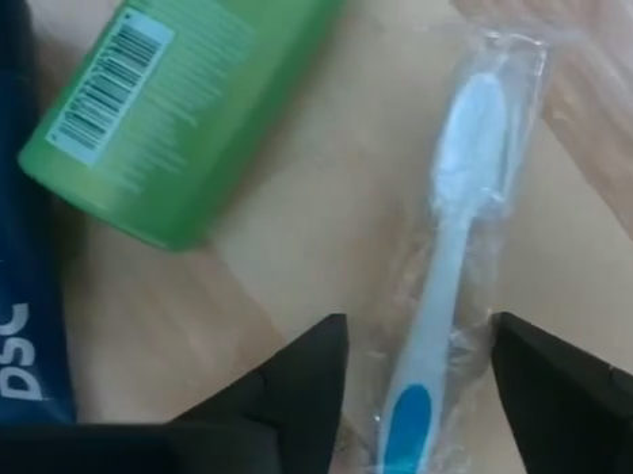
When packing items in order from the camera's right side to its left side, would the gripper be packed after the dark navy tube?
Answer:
no
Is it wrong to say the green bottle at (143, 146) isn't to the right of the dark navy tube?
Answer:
yes
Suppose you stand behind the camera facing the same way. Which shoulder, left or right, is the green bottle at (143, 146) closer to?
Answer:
left
